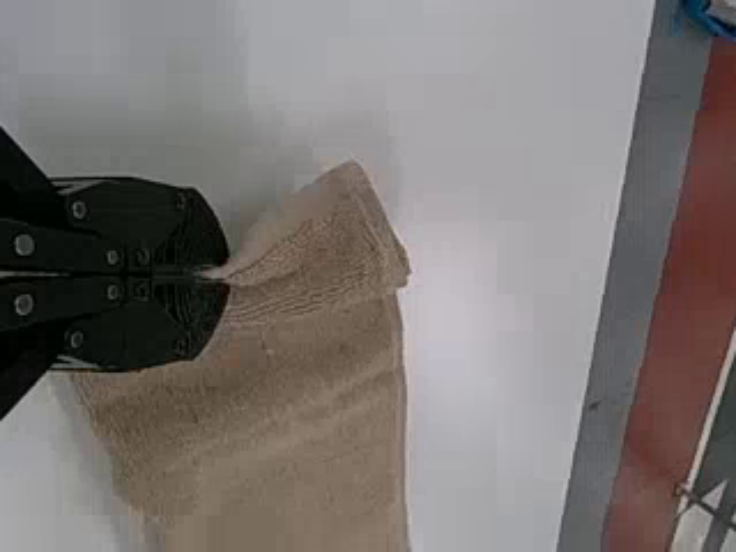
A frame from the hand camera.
depth at point (x=419, y=327) (cm) ... 32.1
distance between point (x=493, y=37) and point (x=624, y=320) (cm) ... 205.3
point (x=445, y=58) depth estimate (cm) ... 25.9
point (x=493, y=37) vs point (x=417, y=332) nearer ... point (x=493, y=37)
distance from point (x=716, y=132) to point (x=445, y=58) (cm) ... 214.8
lens-to-point (x=624, y=320) distance (cm) ... 202.8
